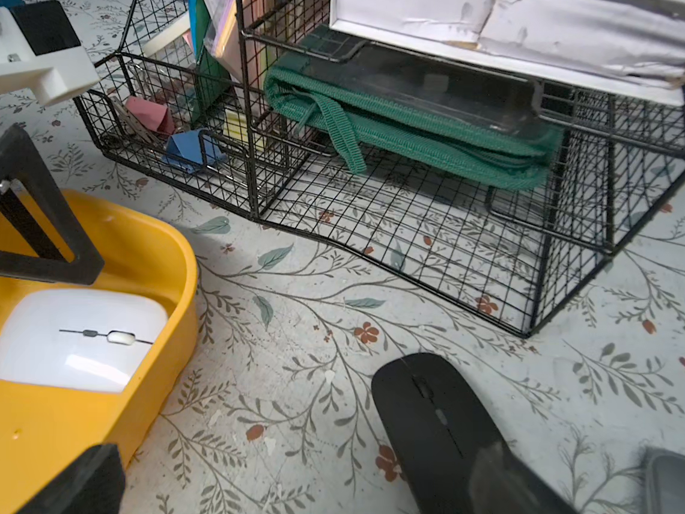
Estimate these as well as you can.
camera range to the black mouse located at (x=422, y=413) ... 9.3 inches
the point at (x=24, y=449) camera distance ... 8.5 inches
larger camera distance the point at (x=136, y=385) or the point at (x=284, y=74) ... The point at (x=284, y=74)
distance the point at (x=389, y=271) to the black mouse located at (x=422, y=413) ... 3.7 inches
